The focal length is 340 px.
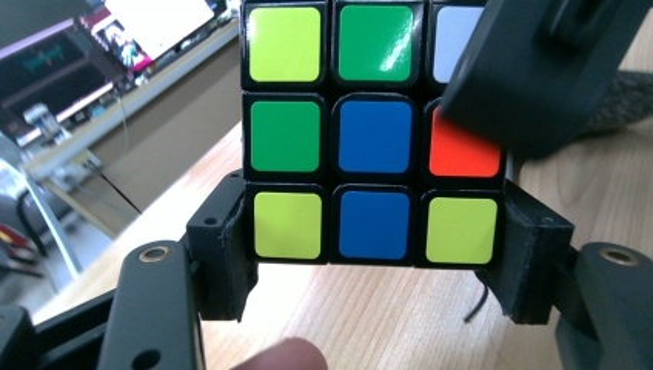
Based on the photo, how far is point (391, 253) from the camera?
81 mm

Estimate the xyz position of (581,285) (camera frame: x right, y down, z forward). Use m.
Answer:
(0.047, 0.019, 0.061)

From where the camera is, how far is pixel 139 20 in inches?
69.23

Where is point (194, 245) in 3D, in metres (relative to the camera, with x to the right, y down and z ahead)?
(-0.028, 0.013, 0.072)

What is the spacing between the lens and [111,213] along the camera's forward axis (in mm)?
1357

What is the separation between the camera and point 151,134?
4.830 ft

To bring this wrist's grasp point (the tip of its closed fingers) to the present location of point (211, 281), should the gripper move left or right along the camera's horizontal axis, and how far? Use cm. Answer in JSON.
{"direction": "left", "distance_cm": 3.5}

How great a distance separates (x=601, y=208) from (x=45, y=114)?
1735 mm

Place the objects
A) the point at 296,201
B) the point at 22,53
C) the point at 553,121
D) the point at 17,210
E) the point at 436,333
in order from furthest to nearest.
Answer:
the point at 17,210
the point at 22,53
the point at 436,333
the point at 296,201
the point at 553,121

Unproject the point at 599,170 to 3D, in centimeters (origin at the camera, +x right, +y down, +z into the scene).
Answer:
(13.6, -0.7, 16.5)

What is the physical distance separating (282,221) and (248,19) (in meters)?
0.047

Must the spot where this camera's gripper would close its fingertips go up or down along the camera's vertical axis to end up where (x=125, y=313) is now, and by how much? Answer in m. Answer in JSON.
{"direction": "down", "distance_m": 0.019}

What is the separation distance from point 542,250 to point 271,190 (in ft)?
0.194

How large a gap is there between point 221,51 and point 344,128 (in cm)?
183.6

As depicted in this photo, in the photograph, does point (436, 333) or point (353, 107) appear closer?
point (353, 107)

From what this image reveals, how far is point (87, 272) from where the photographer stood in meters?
0.399

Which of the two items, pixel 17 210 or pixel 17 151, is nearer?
pixel 17 151

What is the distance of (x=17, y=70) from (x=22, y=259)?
181.6 cm

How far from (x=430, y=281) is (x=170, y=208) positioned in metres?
0.353

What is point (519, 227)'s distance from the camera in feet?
0.229

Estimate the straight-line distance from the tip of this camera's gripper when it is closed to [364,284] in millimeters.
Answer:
92

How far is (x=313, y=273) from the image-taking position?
0.692 feet

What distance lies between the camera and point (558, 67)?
5.8 centimetres

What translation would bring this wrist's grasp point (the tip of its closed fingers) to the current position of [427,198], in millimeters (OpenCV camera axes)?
(13, 1, -36)

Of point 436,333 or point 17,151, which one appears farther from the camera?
point 17,151

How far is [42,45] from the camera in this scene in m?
1.498

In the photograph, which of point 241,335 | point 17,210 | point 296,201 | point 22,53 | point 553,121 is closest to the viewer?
point 553,121
